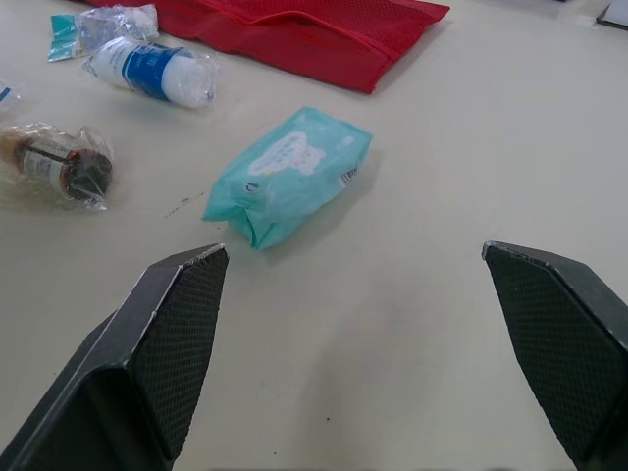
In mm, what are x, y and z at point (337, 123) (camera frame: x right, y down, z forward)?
(12, -63, 212)

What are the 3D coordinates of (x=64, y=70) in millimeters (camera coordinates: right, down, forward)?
(-200, -133, 302)

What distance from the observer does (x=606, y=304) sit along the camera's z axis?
0.064m

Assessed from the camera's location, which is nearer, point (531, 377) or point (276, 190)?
point (531, 377)

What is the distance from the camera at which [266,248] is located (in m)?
0.180

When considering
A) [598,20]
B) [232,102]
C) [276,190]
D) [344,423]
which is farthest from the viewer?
[598,20]

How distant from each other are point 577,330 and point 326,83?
0.267 m

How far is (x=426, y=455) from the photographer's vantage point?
11.7 centimetres

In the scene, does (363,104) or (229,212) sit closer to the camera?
(229,212)

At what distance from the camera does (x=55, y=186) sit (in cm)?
19.0

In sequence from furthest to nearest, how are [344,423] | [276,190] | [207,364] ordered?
[276,190]
[344,423]
[207,364]

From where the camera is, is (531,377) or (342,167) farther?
(342,167)

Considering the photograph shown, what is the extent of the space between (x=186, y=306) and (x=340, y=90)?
0.252 meters

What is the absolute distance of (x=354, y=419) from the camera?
0.414 feet

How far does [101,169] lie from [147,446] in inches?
6.67

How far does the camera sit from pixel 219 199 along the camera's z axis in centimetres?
17.2

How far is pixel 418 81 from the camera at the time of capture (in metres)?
0.301

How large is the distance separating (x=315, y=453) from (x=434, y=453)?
0.036 meters

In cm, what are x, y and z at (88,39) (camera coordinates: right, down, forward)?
(-19.2, -16.7, 32.1)

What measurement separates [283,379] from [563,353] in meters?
0.091

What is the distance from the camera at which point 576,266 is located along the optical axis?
0.245 feet

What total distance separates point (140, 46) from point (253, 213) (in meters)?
0.177

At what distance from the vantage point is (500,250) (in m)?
0.094
